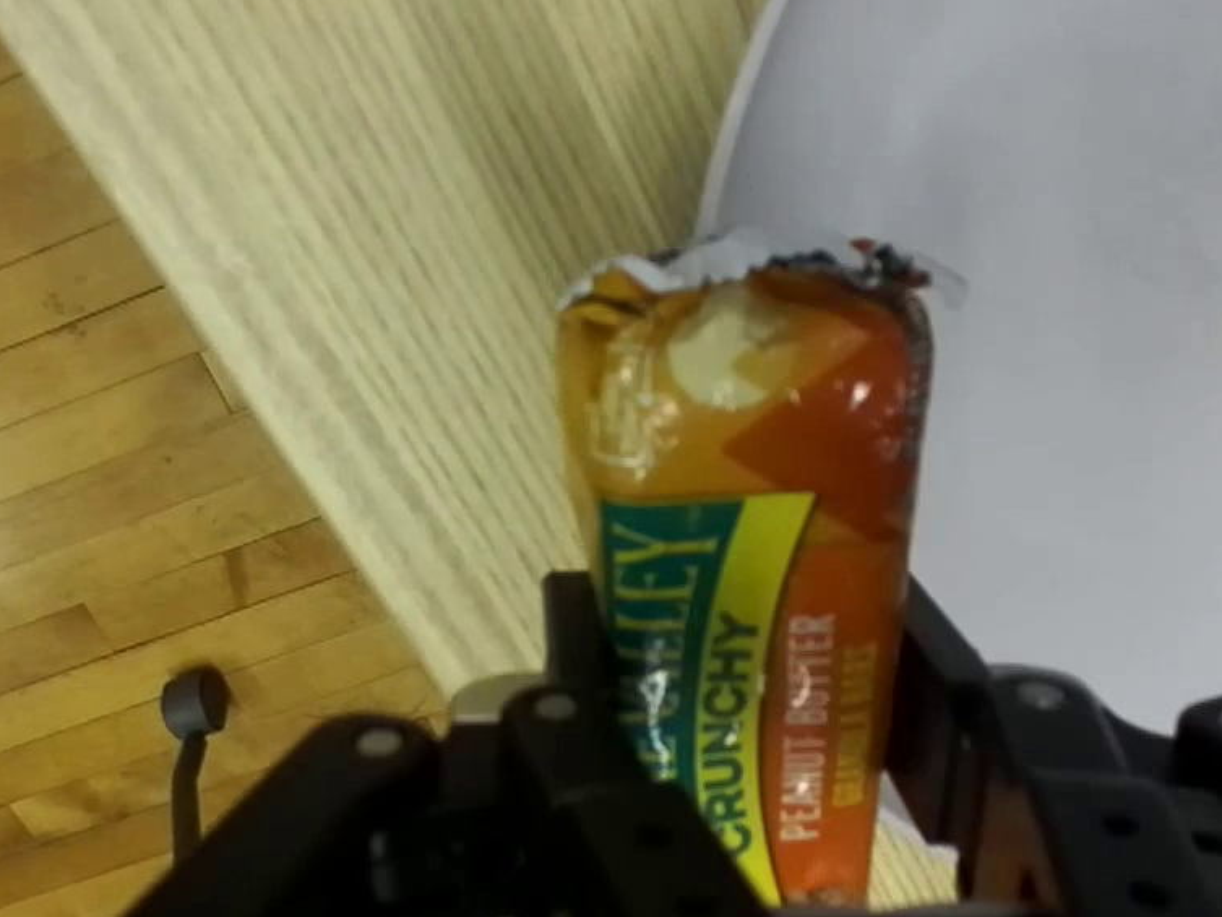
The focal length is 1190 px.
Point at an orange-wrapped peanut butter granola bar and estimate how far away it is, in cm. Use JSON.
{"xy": [747, 421], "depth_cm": 12.2}
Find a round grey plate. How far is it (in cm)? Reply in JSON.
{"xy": [1217, 354], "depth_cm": 19.9}
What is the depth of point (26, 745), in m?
1.196
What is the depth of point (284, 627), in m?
1.122
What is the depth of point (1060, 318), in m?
0.196
